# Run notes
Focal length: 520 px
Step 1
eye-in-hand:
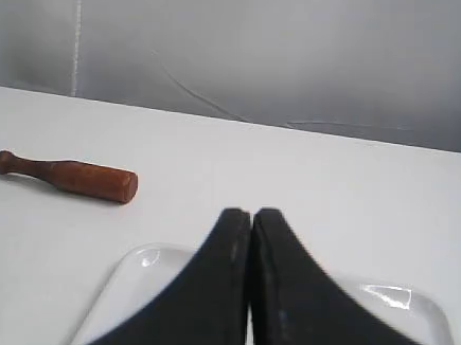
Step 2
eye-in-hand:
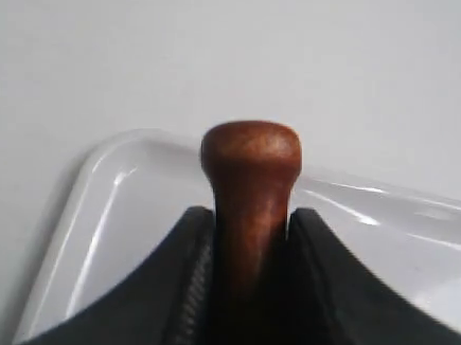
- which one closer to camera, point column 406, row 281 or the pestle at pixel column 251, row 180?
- the pestle at pixel column 251, row 180
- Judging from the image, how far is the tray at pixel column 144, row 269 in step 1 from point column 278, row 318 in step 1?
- 38.1 centimetres
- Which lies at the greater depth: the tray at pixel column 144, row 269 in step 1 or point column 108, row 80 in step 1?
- point column 108, row 80 in step 1
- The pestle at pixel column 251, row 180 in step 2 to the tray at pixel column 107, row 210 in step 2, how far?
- 15.9 centimetres
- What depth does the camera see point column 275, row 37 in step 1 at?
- 76.2 centimetres
